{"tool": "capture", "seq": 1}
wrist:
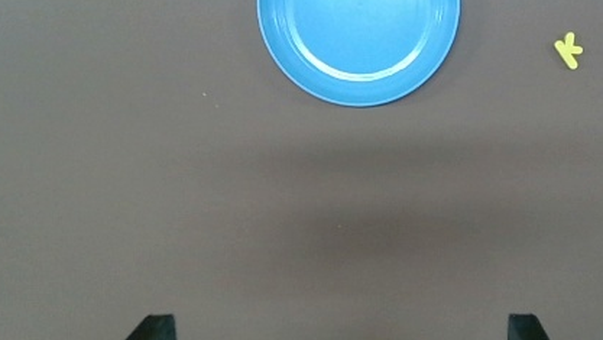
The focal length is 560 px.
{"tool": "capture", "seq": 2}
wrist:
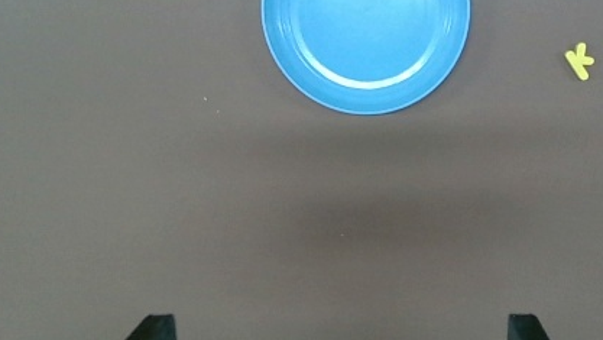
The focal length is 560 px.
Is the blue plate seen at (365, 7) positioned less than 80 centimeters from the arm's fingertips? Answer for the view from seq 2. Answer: yes
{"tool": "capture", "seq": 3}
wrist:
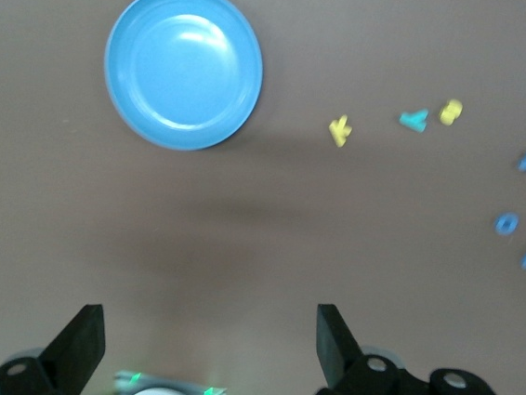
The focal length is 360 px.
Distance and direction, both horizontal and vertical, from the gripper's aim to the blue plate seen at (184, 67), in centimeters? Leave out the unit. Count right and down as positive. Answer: -5.4, -17.5
